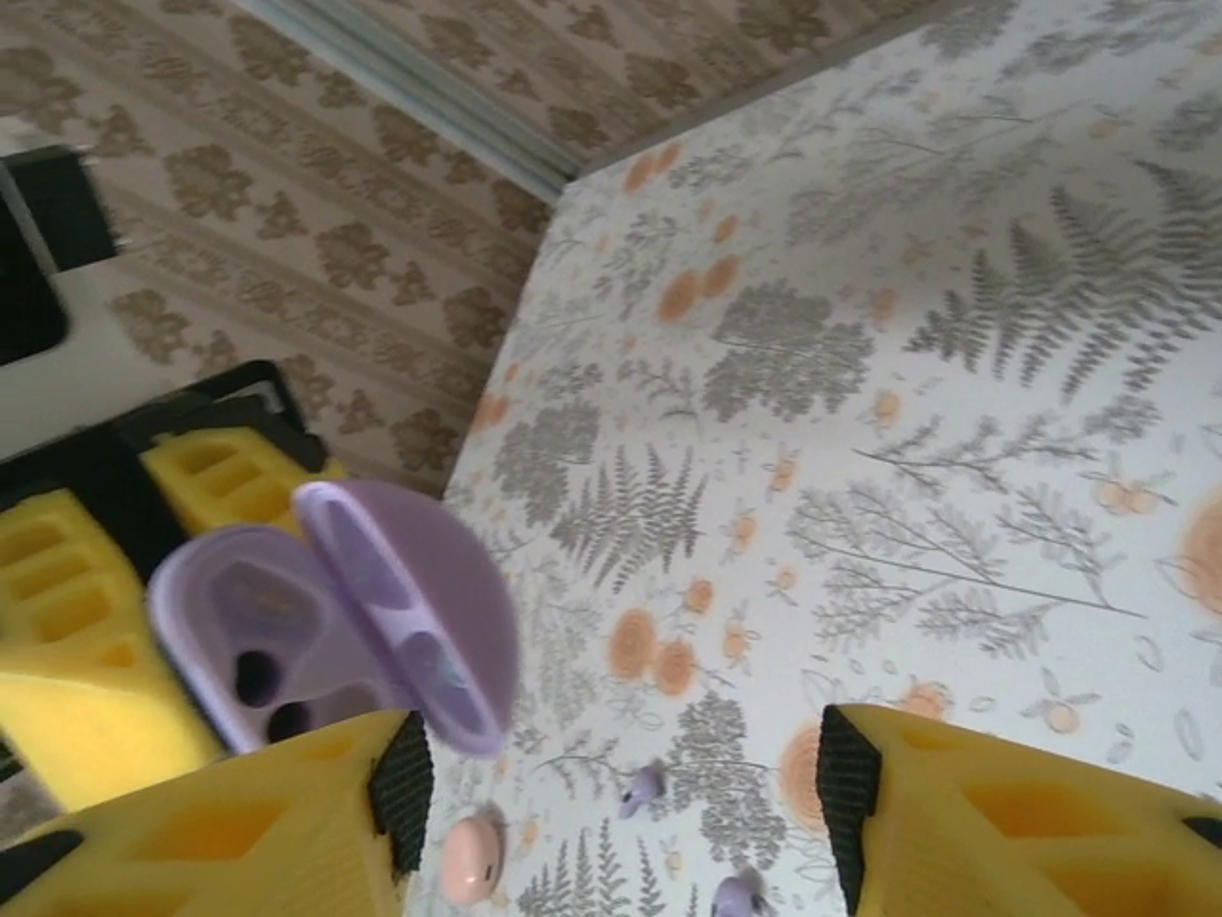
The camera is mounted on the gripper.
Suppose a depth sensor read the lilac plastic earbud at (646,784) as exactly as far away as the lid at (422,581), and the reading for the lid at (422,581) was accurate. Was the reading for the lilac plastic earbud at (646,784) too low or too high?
Too low.

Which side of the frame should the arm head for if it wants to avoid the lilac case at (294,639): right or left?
Right.

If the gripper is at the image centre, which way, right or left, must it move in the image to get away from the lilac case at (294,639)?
Right.

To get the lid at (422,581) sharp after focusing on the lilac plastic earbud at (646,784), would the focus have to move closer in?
Yes.

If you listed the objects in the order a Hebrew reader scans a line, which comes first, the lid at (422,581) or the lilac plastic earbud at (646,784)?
The lilac plastic earbud.

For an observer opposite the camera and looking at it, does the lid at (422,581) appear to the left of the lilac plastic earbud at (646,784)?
No.

